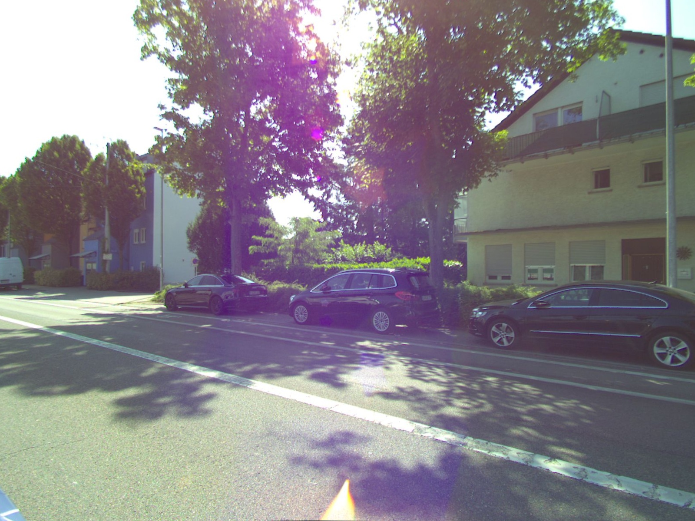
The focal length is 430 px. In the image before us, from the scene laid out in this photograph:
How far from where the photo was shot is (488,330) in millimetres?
9347

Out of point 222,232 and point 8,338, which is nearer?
point 8,338

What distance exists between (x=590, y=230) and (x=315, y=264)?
13071 millimetres

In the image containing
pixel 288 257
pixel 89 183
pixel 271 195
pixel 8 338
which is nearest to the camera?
pixel 8 338

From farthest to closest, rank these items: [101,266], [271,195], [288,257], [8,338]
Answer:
1. [101,266]
2. [288,257]
3. [271,195]
4. [8,338]

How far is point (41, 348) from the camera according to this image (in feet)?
25.0

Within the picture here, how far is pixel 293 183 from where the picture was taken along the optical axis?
20091mm

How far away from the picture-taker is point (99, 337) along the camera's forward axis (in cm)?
902

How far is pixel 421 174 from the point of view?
13.0 m

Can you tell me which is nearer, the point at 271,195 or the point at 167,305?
the point at 167,305

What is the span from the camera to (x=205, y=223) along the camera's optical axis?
982 inches

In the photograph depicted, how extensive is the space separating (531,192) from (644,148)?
4.09m

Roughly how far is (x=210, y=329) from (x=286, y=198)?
11.3 meters

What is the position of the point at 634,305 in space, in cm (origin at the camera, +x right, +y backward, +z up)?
(493, -784, -75)

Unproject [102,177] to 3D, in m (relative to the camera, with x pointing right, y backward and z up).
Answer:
(-18.43, -31.42, 6.05)

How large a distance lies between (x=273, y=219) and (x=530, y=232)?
1463cm

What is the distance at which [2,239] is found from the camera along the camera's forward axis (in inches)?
1971

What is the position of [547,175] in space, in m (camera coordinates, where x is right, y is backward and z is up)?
(8.27, -18.63, 3.45)

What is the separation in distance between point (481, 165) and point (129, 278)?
28.1 meters

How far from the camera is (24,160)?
36.4m

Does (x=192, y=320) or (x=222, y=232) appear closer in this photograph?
(x=192, y=320)

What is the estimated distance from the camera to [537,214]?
18.8 metres

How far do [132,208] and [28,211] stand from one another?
11951 mm
